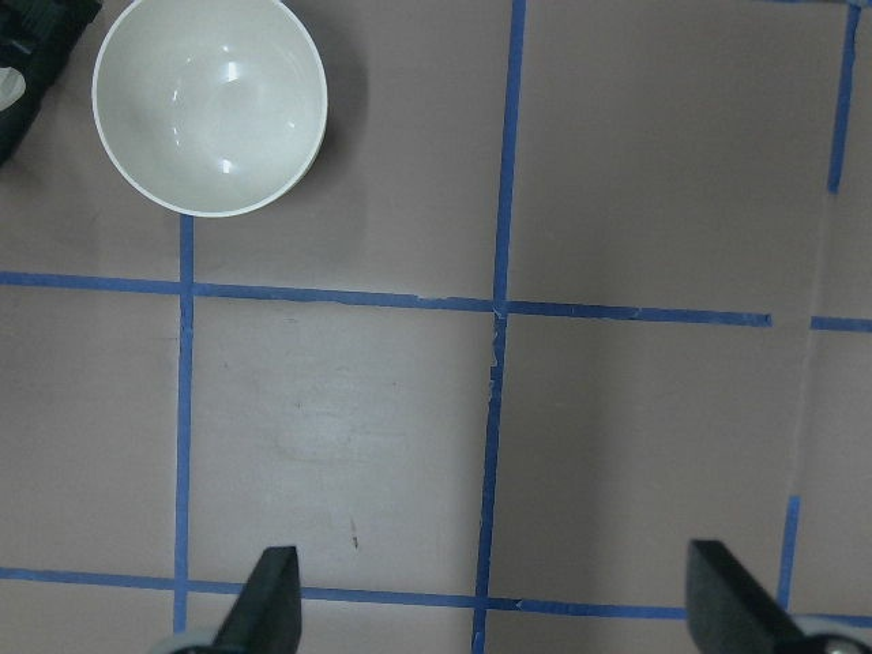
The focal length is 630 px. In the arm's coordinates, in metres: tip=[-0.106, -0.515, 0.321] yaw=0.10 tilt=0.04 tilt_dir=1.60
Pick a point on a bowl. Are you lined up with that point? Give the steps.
Bowl: pixel (210, 87)
Where the gripper would land: (458, 373)
Offset right in the image ≈ -0.179 m
Offset up in the image ≈ 0.218 m
Image right, in the arm's axes = (cos(yaw), sin(yaw)) = (cos(0.10), sin(0.10)) = (0.995, 0.100)
Image up, in the arm's axes = (-sin(yaw), cos(yaw)) = (-0.100, 0.995)
Move = offset right · image right + offset up · image up = -0.179 · (0.995, 0.100) + 0.218 · (-0.100, 0.995) = (-0.200, 0.199) m
Goal = tip + move = (-0.106, -0.515) + (-0.200, 0.199) = (-0.306, -0.316) m
Length of the move = √((-0.200)² + 0.199²) = 0.282 m
Lined up (within 0.02 m)? 0.282 ≥ 0.02, so no
